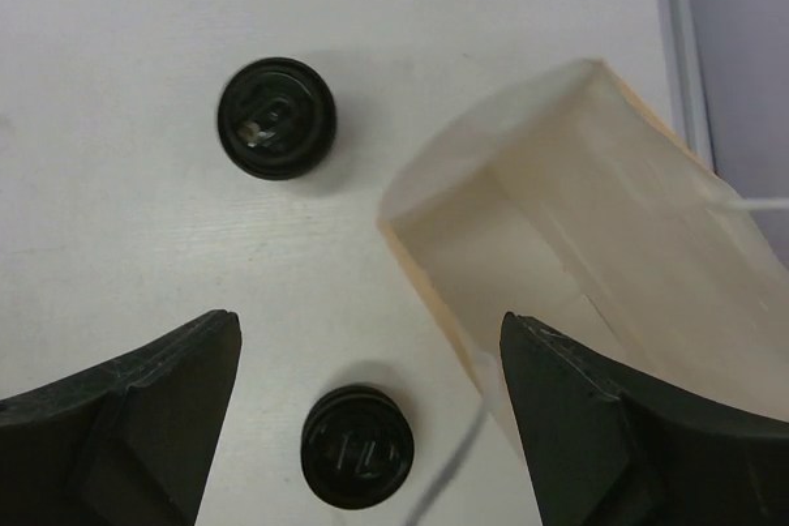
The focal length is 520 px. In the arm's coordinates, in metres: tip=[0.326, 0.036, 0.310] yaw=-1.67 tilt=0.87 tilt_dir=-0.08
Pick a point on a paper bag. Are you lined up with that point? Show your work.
Paper bag: pixel (504, 206)
Going straight down, the gripper lands at: (371, 239)
Offset right in the picture ~ 0.118 m
Offset up in the picture ~ 0.030 m
Picture right, in the arm's axes = (cos(yaw), sin(yaw)) = (cos(-1.67), sin(-1.67)) = (-0.099, -0.995)
Picture up, in the arm's axes = (-sin(yaw), cos(yaw)) = (0.995, -0.099)
Move = offset right * picture right + offset up * picture up = 0.118 * (-0.099, -0.995) + 0.030 * (0.995, -0.099) = (0.018, -0.120) m
New position = tip + move = (0.326, 0.036) + (0.018, -0.120) = (0.344, -0.084) m
Distance to move = sqrt(0.018**2 + (-0.120)**2) = 0.121 m
Lined up (within 0.02 m)? 0.121 >= 0.02, so no
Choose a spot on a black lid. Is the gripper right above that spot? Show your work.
Black lid: pixel (277, 112)
Going straight down, the gripper lands at: (371, 239)
Offset right in the picture ~ -0.065 m
Offset up in the picture ~ 0.092 m
Picture right, in the arm's axes = (cos(yaw), sin(yaw)) = (cos(-1.67), sin(-1.67)) = (-0.099, -0.995)
Picture up, in the arm's axes = (-sin(yaw), cos(yaw)) = (0.995, -0.099)
Move = offset right * picture right + offset up * picture up = -0.065 * (-0.099, -0.995) + 0.092 * (0.995, -0.099) = (0.098, 0.056) m
New position = tip + move = (0.326, 0.036) + (0.098, 0.056) = (0.424, 0.092) m
Distance to move = sqrt(0.098**2 + 0.056**2) = 0.113 m
Lined up (within 0.02 m)? 0.113 >= 0.02, so no
